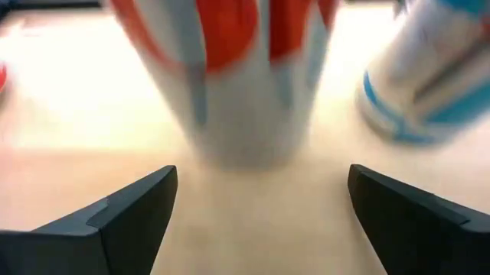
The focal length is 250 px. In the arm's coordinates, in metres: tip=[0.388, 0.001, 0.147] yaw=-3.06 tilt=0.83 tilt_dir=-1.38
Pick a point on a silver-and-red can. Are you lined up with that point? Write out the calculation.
Silver-and-red can: at (229, 84)
Where the gripper would land if lowered straight down: (270, 187)
Offset right in the picture ≈ -0.010 m
Offset up in the picture ≈ 0.016 m
Picture right, in the arm's axes = (cos(yaw), sin(yaw)) = (cos(-3.06), sin(-3.06)) = (-0.997, -0.082)
Picture up, in the arm's axes = (-sin(yaw), cos(yaw)) = (0.082, -0.997)
Move = offset right * picture right + offset up * picture up = -0.010 * (-0.997, -0.082) + 0.016 * (0.082, -0.997) = (0.011, -0.015) m
Target = tip + move = (0.388, 0.001) + (0.011, -0.015) = (0.399, -0.014) m
Distance to move = sqrt(0.011^2 + (-0.015)^2) = 0.019 m
Lined up (within 0.02 m)? 0.019 < 0.02, so yes
